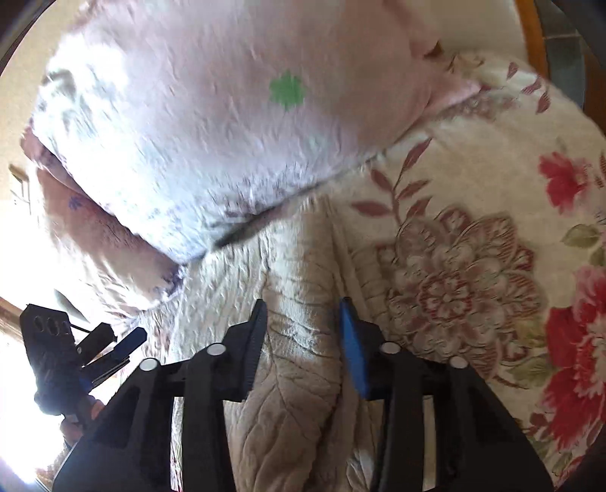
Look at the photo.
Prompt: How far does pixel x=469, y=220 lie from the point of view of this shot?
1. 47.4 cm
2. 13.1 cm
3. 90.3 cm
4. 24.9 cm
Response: 2

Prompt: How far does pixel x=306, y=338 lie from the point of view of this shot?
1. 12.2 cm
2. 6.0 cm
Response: 1

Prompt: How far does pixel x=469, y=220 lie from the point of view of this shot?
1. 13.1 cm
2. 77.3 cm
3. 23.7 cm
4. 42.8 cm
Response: 1

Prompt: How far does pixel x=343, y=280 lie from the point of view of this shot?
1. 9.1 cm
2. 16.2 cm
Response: 2

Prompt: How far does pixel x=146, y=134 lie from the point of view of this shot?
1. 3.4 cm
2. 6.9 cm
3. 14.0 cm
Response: 3

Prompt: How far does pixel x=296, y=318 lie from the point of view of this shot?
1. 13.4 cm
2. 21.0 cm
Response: 1

